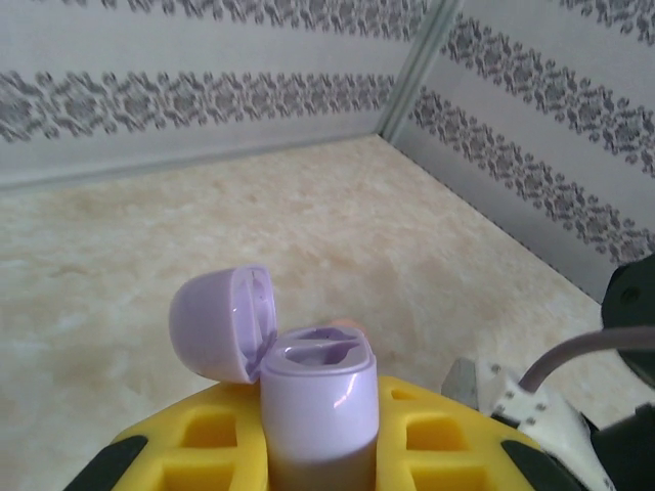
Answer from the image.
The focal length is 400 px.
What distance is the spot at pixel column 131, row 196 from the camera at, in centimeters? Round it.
45 centimeters
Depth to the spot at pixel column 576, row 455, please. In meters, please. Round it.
0.19 meters
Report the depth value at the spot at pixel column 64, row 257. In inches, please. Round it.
14 inches
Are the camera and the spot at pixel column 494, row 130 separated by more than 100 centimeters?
nope
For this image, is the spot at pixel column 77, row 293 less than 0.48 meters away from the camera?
yep
